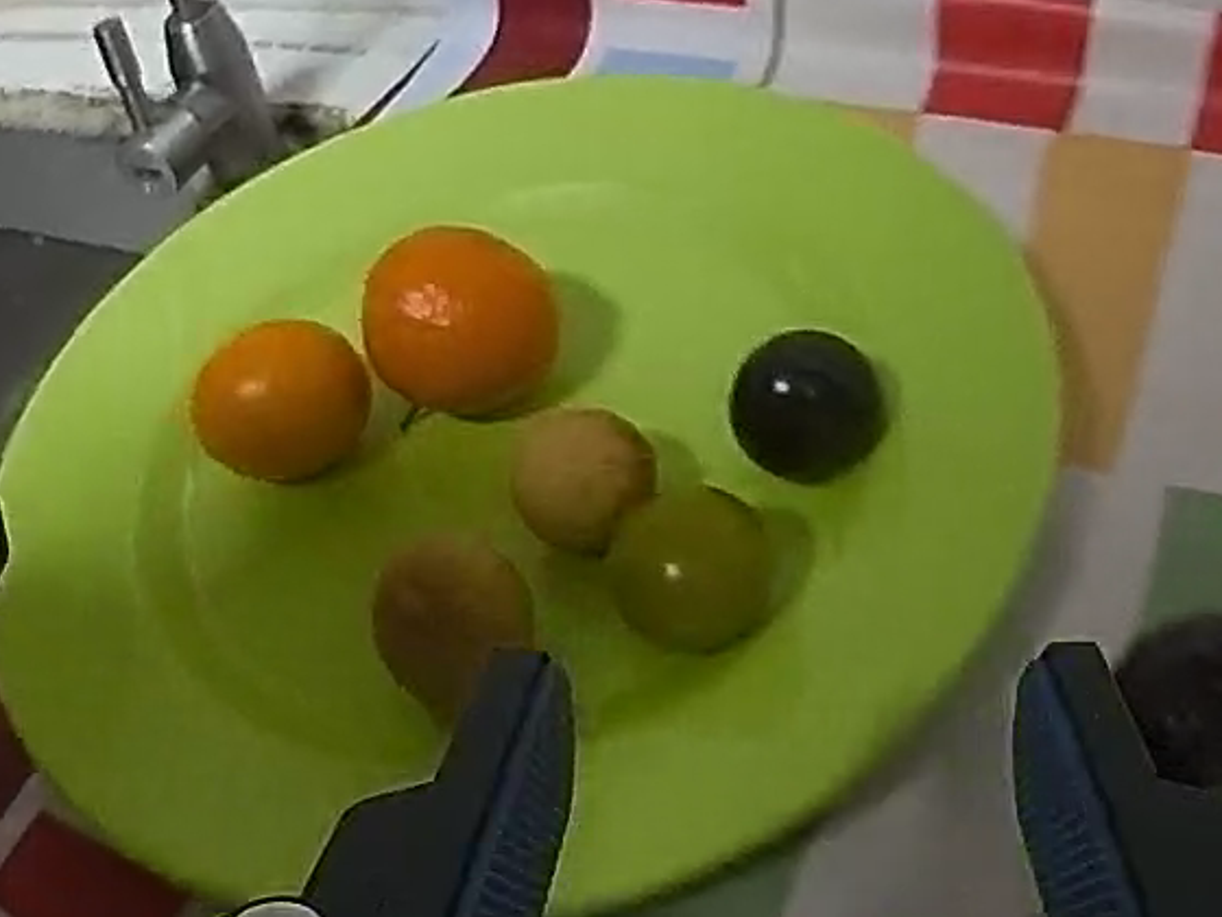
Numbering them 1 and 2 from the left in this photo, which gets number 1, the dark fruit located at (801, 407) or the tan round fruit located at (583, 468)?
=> the tan round fruit
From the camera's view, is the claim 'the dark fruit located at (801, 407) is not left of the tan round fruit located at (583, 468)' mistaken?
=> no
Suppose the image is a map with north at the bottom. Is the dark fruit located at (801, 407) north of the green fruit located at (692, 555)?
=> no
